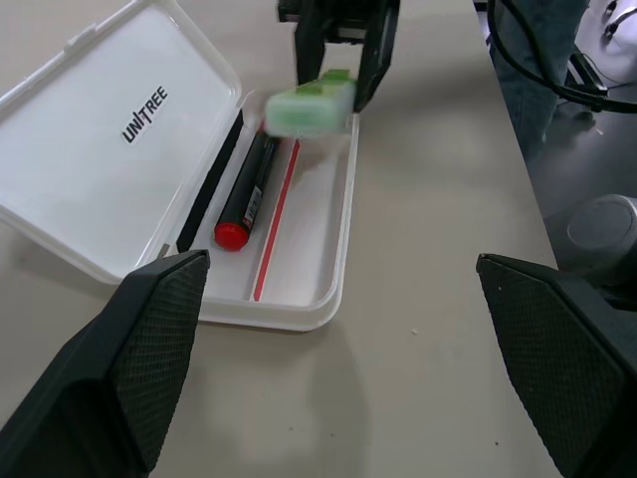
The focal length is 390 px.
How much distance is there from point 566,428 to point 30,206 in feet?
0.554

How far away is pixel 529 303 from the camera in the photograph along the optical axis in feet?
0.260

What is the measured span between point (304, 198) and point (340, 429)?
0.126 m

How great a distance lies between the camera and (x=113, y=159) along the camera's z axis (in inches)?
6.66

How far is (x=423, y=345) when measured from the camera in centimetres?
17.0

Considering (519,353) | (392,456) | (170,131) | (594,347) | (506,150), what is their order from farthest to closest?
(506,150) → (170,131) → (392,456) → (519,353) → (594,347)

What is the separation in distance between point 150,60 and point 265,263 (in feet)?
0.393

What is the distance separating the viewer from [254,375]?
0.164 metres

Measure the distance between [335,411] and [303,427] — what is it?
14 mm

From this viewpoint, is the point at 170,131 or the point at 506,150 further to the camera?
the point at 506,150

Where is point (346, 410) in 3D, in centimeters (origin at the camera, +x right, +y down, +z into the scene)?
(1.2, 6.7, 15.4)

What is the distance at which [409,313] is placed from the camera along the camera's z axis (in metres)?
0.180

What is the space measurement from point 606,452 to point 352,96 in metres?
0.180

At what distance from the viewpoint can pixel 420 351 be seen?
169mm

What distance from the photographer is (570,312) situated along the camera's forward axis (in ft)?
0.219

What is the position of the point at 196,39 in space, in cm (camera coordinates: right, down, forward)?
(-7.1, -11.9, 22.9)

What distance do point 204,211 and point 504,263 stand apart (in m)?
0.157

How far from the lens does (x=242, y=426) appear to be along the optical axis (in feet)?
0.496

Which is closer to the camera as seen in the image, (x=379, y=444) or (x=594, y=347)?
(x=594, y=347)

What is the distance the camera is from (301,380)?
16.2cm

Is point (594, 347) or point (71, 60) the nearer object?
point (594, 347)

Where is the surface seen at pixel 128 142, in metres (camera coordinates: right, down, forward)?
(-0.085, -0.044, 0.177)

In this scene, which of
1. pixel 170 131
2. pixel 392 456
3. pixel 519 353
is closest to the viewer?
pixel 519 353
